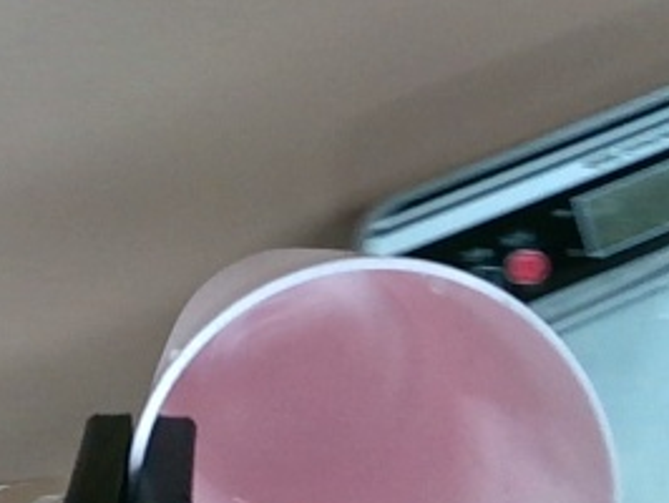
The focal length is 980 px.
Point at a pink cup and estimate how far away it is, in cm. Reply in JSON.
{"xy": [383, 406], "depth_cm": 21.9}
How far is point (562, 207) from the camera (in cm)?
31.2
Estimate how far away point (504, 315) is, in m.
0.173
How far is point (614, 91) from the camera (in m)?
0.335
